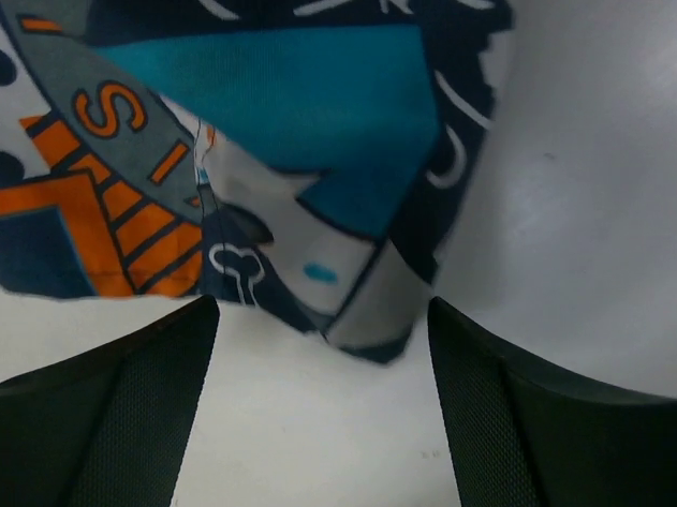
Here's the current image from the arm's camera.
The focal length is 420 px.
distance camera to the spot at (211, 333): 14.1cm
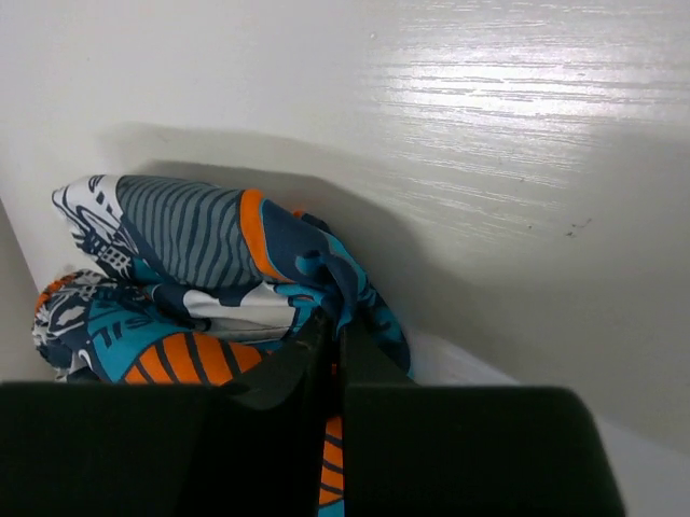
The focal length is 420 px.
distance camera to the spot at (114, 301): 20.5cm
